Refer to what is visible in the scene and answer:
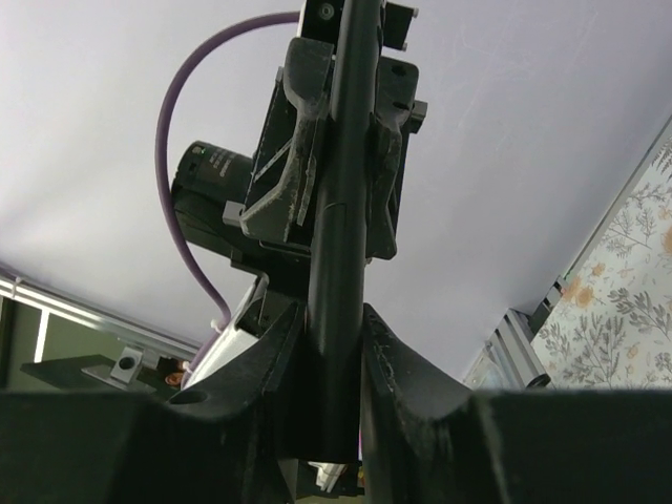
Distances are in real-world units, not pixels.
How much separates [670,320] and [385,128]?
44.3 cm

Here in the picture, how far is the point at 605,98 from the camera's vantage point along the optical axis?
0.621m

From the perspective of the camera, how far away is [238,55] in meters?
0.639

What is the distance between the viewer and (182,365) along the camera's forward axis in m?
0.819

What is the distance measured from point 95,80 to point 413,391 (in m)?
0.750

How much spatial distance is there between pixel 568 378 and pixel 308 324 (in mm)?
530

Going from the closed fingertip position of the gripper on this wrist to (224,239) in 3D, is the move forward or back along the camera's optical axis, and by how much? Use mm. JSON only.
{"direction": "forward", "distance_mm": 159}

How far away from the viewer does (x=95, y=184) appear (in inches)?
28.74

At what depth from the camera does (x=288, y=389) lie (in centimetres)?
9.2

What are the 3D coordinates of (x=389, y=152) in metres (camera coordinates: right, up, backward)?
(0.015, 0.029, -0.132)

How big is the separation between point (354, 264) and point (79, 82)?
0.720 metres

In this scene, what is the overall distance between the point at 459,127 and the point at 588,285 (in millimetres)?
274

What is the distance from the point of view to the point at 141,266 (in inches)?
30.68

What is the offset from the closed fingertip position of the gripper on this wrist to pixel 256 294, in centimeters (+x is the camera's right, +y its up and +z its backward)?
(-5.8, -1.2, -19.0)

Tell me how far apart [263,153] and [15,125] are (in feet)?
2.304

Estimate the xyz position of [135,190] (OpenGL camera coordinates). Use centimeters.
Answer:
(-32.2, 9.9, -72.8)

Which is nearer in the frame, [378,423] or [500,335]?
[378,423]

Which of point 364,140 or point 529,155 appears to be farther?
point 529,155

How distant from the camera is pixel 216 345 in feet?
1.374

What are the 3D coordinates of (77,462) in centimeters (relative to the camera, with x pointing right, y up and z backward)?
(-1.8, -1.4, -3.0)

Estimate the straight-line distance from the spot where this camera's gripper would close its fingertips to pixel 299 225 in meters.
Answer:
0.046

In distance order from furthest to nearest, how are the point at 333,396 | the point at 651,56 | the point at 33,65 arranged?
the point at 33,65 > the point at 651,56 > the point at 333,396

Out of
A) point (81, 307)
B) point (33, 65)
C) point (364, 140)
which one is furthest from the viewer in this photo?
point (81, 307)

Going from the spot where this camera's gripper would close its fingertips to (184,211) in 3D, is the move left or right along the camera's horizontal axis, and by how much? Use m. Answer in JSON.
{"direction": "left", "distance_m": 0.096}

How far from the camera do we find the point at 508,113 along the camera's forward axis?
63.9 cm

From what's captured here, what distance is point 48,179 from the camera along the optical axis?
73.3 centimetres

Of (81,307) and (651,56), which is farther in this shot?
(81,307)
